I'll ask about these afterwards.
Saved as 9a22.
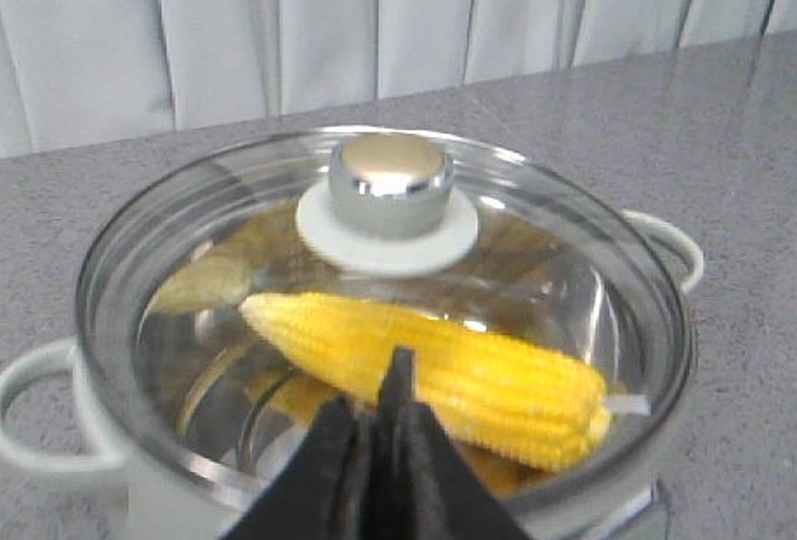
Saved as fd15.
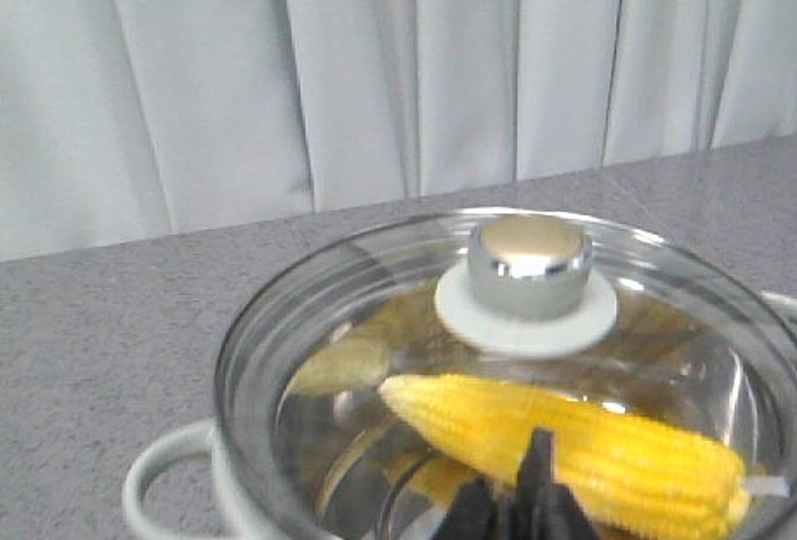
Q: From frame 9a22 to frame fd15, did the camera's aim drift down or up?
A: up
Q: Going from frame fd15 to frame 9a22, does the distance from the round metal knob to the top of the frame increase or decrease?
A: decrease
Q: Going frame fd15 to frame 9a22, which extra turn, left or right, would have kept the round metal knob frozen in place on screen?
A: left
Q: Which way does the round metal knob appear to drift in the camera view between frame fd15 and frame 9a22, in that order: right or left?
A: left
